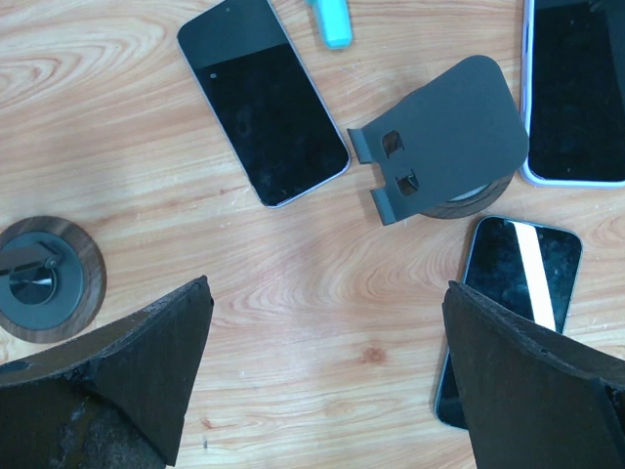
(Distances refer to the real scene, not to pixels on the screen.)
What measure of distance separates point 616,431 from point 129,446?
0.089 meters

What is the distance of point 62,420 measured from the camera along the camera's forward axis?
66 mm

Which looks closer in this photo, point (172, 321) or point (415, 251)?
point (172, 321)

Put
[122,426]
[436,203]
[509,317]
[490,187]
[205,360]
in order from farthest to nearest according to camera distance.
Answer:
1. [205,360]
2. [490,187]
3. [436,203]
4. [509,317]
5. [122,426]

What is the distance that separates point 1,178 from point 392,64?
303mm

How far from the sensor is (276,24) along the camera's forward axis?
295 mm

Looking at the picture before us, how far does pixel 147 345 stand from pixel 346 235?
0.690ft

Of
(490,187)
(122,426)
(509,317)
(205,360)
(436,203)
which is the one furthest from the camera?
(205,360)

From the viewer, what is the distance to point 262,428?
0.302 metres

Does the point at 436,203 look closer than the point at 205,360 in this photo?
Yes

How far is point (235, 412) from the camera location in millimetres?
305

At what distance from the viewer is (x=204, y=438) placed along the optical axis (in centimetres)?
30.7

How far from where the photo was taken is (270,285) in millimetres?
302

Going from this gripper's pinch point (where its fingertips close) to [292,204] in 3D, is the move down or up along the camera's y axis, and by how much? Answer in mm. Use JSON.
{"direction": "up", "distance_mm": 40}

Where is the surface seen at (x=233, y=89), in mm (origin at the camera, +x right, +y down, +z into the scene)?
(-55, -102, 299)

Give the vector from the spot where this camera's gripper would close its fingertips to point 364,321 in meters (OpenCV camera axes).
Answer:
(0.032, 0.042, 0.145)

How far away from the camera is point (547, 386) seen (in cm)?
7.8

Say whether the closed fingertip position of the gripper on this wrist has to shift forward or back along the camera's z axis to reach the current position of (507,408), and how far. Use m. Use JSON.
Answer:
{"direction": "back", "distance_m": 0.054}

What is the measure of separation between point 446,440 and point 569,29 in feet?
0.949

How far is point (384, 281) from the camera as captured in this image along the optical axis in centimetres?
29.3

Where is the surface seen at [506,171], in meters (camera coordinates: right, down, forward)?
(0.103, -0.034, 0.220)

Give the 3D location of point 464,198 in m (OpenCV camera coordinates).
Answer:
(0.102, -0.024, 0.278)

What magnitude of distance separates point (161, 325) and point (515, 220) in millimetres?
243

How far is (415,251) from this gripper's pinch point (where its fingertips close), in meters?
0.157

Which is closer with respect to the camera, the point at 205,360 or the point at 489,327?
the point at 489,327

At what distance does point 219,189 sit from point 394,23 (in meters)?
0.170

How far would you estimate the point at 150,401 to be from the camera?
0.322 ft
